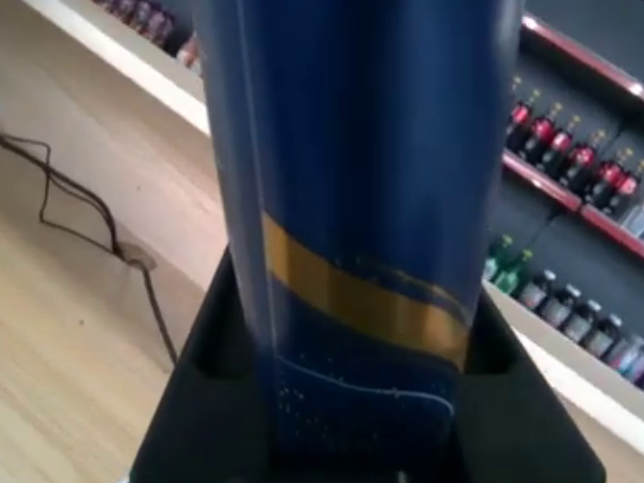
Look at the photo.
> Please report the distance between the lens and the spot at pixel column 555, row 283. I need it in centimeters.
187 cm.
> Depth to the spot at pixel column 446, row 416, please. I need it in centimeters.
7 cm.
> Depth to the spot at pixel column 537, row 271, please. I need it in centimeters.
173 cm.
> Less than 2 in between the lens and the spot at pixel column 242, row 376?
No.
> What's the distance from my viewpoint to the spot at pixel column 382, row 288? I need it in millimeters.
56 mm.
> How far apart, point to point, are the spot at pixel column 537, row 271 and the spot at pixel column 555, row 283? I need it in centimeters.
19 cm.
